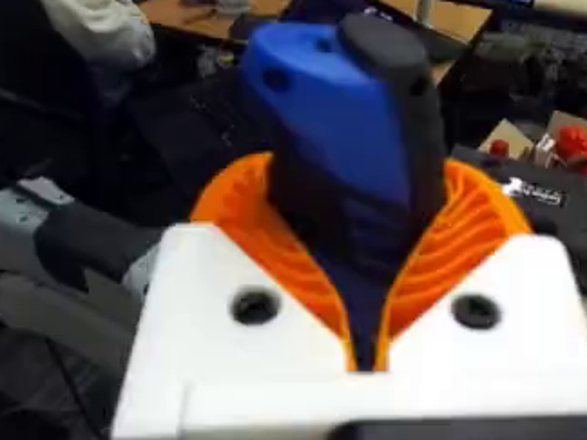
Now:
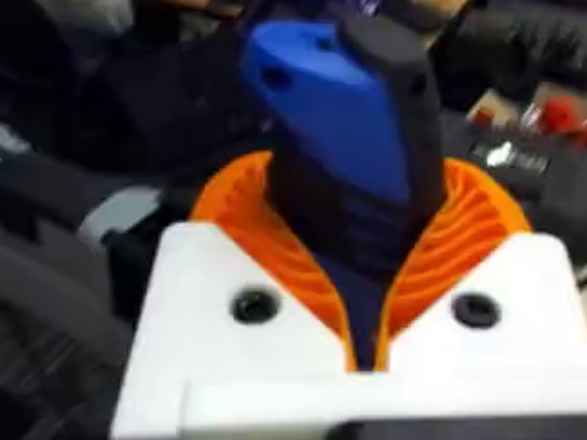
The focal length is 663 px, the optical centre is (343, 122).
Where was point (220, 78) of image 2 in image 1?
[242, 113]
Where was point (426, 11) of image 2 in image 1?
[440, 40]
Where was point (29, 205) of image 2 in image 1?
[76, 256]
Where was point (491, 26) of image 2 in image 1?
[504, 46]
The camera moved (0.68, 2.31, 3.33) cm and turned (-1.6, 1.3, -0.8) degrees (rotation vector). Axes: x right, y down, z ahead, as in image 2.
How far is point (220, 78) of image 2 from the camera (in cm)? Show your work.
In image 1: (242, 113)
Lens distortion: small
With the camera's turn undone = (242, 113) rotated by (1.6, -1.3, 0.8) degrees = (227, 93)
Parallax in y = 93 - 78 = 15 px
Pixels from centre = 93 - 122 = -29 px
Depth = (focal length * move down - pixels from centre * move ahead) / parallax = (663 * 2.31 - (-29) * 3.33) / 15 = (1531.53 - (-96.57)) / 15 = 1628.1 / 15 = 108.5 cm
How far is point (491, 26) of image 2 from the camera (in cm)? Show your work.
In image 1: (504, 46)
Lens distortion: small
With the camera's turn undone = (504, 46) rotated by (1.6, -1.3, 0.8) degrees = (490, 30)
Parallax in y = 30 - 26 = 4 px, too small to triangulate
Depth: about 260.0 cm
